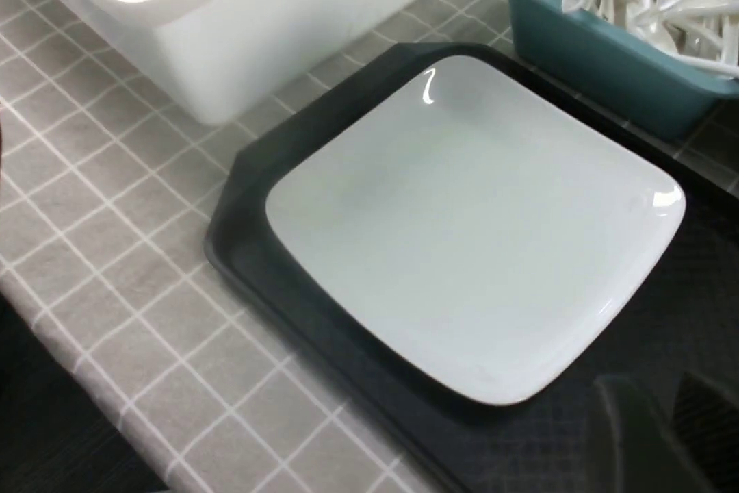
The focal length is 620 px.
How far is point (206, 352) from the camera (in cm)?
40.3
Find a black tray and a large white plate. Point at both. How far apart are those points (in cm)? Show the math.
Black tray: pixel (735, 313), depth ≈ 43.0 cm
Large white plate: pixel (479, 224), depth ≈ 45.7 cm
Difference in the image plane ≈ 18.5 cm
Depth difference = 45.7 - 43.0 = 2.7 cm
Distance = √(difference in the image plane² + depth difference²) = √(18.5² + 2.7²) = 18.7 cm
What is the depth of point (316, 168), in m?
0.469
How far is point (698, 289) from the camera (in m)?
0.438
